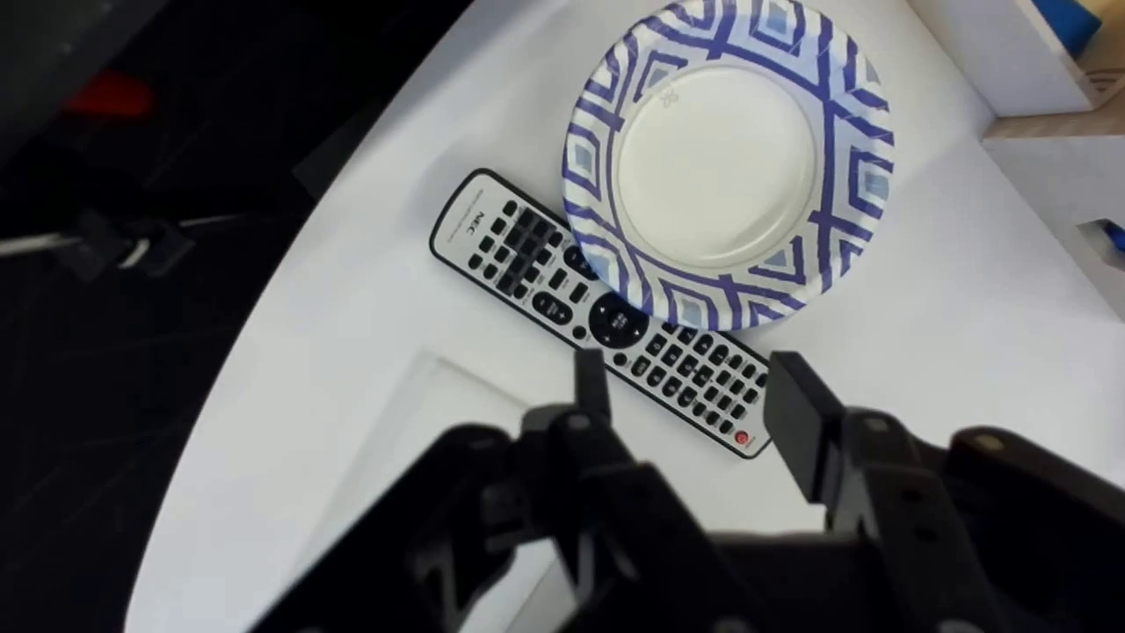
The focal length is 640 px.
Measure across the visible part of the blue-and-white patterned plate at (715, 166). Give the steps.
Actual size ≈ 14.6 cm
Edges: (562, 164), (891, 164)
Size in pixels = 891 - 562 = 329 px
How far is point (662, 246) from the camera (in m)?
0.328
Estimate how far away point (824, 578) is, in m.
0.088
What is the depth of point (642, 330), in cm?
32.0
